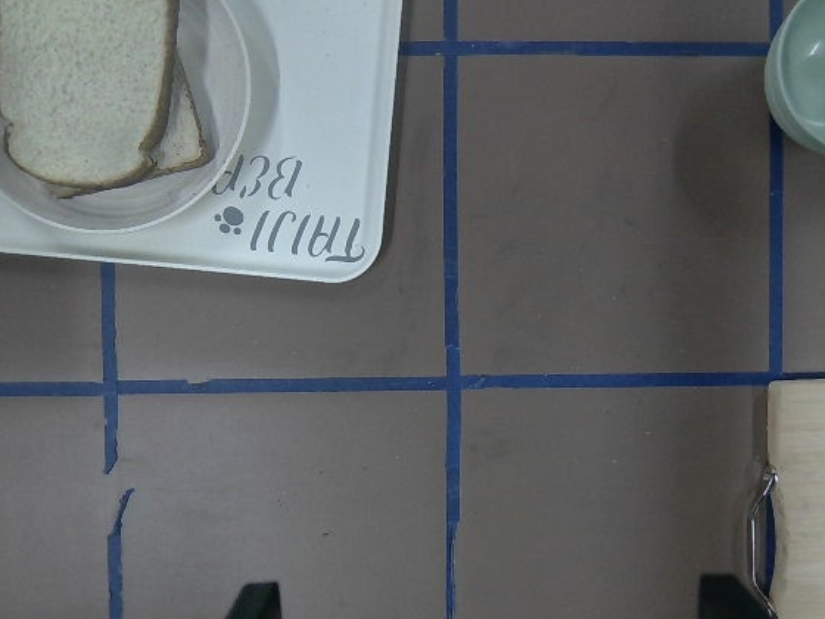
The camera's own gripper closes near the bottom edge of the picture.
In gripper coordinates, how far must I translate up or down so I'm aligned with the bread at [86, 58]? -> Up by 8.2 in
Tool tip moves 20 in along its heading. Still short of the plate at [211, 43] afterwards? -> No
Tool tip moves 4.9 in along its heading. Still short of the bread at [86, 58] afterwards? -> Yes
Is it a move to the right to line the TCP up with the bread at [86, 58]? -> No
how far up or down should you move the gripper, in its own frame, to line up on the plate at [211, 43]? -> Up by 9.1 in
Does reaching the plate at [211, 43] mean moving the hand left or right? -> Left
